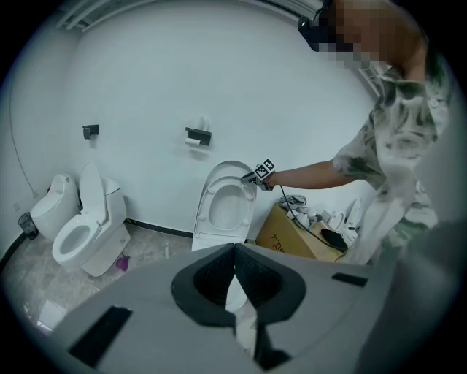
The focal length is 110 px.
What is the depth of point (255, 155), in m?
0.881
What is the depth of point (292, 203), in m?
1.008
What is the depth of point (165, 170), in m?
0.856
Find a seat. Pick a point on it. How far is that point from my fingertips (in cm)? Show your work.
Where the fingertips would meet: at (241, 238), depth ≈ 11.0 cm
Seat: at (211, 211), depth ≈ 76.0 cm
Forward = object depth - fingertip depth = 76.0 - 11.0 = 65.0 cm
Right of the fingertips ≈ -17.0 cm
Down from the fingertips ≈ 11.4 cm
Straight-line distance = sqrt(forward^2 + right^2 + down^2) = sqrt(65.0^2 + (-17.0)^2 + 11.4^2) = 68.1 cm
